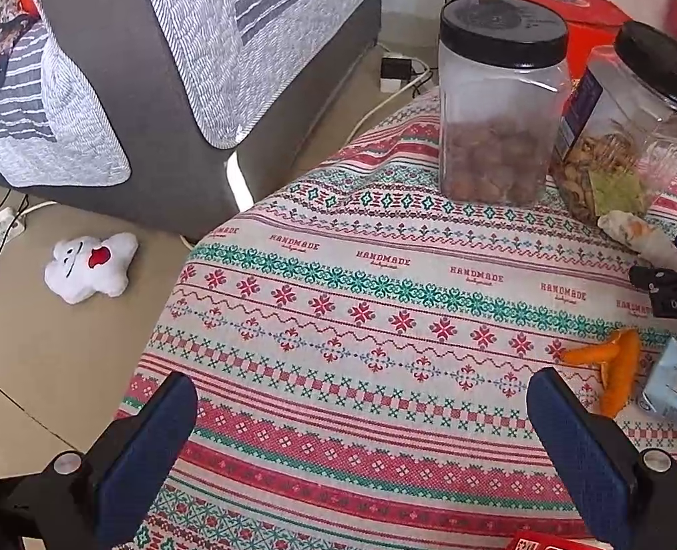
> Depth-wise, which is further back, the spot at pixel [354, 298] or the spot at pixel [295, 101]? Reply in plain English.
In terms of distance to the camera, between the spot at pixel [354, 298] and the spot at pixel [295, 101] the larger belongs to the spot at pixel [295, 101].
> What's nearer the camera in this picture, the spot at pixel [539, 329] or the spot at pixel [238, 15]? Reply in plain English.
Of the two, the spot at pixel [539, 329] and the spot at pixel [238, 15], the one nearest the camera is the spot at pixel [539, 329].
> how far between the spot at pixel [495, 308] and the spot at pixel [238, 15]
(Unit: cm) Reply in plain English.
The real-world distance between the spot at pixel [495, 308] and the spot at pixel [238, 15] is approximately 39cm.
> Which of the two, the spot at pixel [495, 308] or the spot at pixel [61, 181], is further from the camera? Reply in plain English.
From the camera's viewpoint, the farther of the spot at pixel [495, 308] and the spot at pixel [61, 181] is the spot at pixel [61, 181].
> So how far away from us is the spot at pixel [126, 422] in this picture, in cm? Reply in plain English.
The spot at pixel [126, 422] sits 8cm from the camera.
> Can you estimate how far the spot at pixel [295, 101] is from the spot at pixel [61, 181], in cm? Reply in plain English.
The distance from the spot at pixel [61, 181] to the spot at pixel [295, 101] is 40cm.
